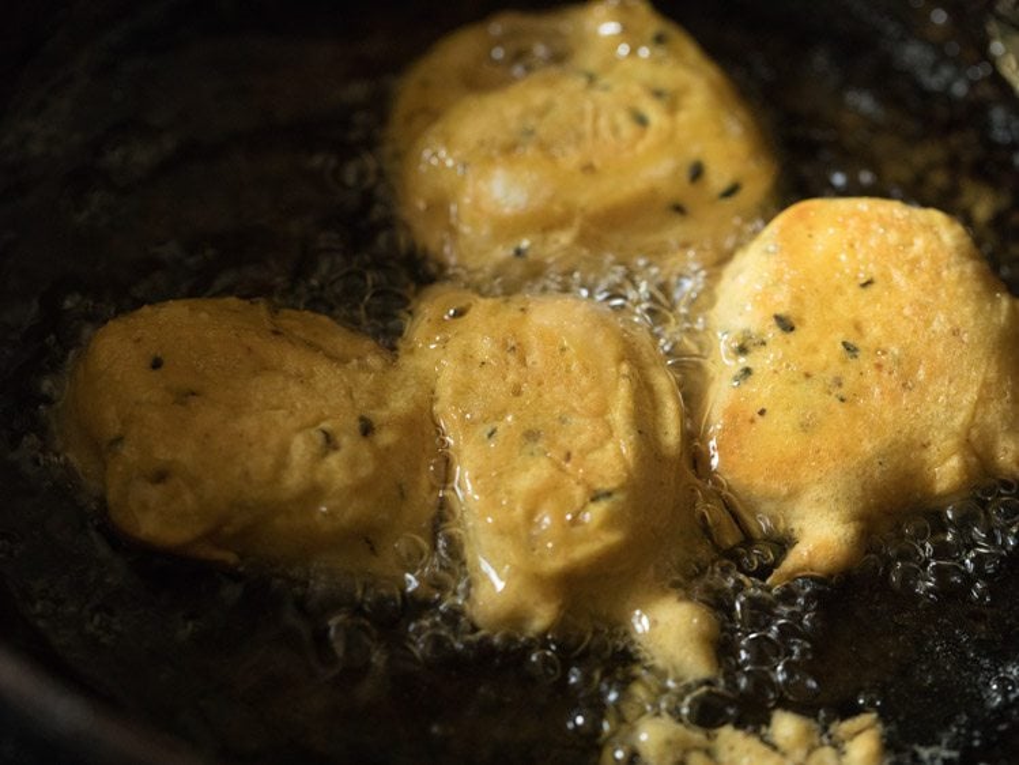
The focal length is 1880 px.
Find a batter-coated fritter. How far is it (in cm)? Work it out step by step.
Location: (565, 468)
Edges: (472, 294), (674, 670)
Size in pixels = sqrt((674 - 472)^2 + (670 - 294)^2) = 427 px
True size ≈ 7.0 cm
Depth = focal length * true size / size in pixels = 1880 * 7.0 / 427 = 30.8 cm
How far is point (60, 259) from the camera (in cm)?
34.9
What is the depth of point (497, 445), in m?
0.308
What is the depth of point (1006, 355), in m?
0.323
